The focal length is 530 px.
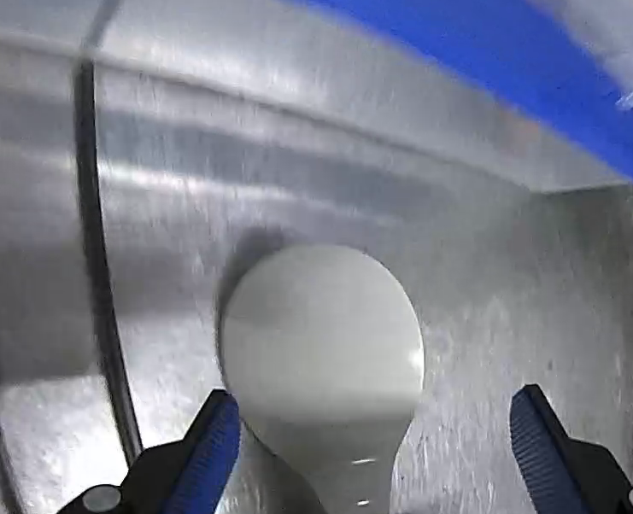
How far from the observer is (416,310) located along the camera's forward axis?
255 mm

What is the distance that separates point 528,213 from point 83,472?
1.010 ft

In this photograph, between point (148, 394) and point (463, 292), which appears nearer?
point (148, 394)

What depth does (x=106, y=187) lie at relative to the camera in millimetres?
169

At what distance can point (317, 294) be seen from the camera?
8.62 inches

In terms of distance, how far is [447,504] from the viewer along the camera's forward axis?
254mm

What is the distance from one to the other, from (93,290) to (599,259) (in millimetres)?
409

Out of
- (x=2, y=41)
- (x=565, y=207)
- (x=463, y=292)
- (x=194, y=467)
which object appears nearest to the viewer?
(x=194, y=467)

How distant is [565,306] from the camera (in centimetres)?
36.2

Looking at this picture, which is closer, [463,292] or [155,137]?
[155,137]

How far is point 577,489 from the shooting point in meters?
0.075

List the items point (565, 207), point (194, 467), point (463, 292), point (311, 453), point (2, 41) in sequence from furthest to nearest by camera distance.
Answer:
point (565, 207) → point (463, 292) → point (311, 453) → point (2, 41) → point (194, 467)

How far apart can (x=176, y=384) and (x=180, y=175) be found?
74 mm

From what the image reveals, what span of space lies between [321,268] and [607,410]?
339mm

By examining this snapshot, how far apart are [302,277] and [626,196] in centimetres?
43.8

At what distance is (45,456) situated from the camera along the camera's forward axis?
142mm

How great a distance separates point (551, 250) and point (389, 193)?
17.2 centimetres

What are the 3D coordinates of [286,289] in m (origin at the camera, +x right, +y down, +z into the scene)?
(-0.012, 0.013, 0.209)

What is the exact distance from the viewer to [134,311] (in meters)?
0.170

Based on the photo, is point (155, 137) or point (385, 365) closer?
point (155, 137)

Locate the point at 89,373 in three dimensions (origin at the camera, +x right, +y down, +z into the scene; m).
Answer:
(-0.074, 0.037, 0.157)

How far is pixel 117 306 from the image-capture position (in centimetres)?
16.6

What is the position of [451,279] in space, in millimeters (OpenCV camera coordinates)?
(72, 12, 276)
